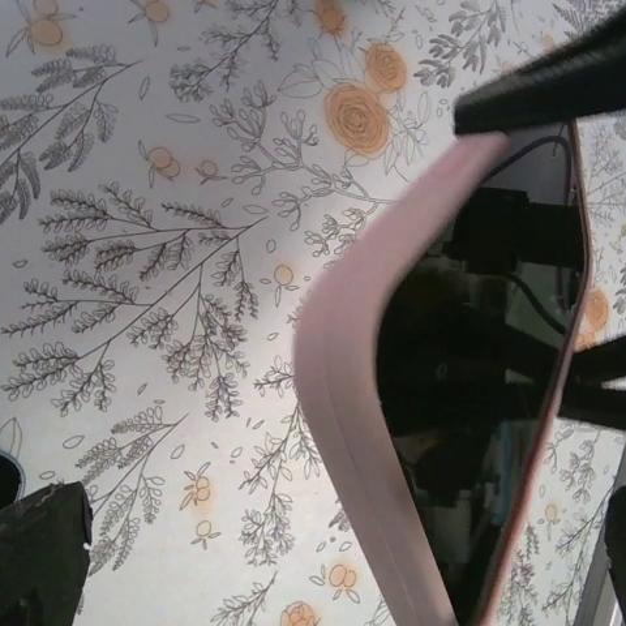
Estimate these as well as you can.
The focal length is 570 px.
(1) how much distance between gripper fingers and the pink case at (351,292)
A) 4.3 centimeters B) 7.7 centimeters
Solution: A
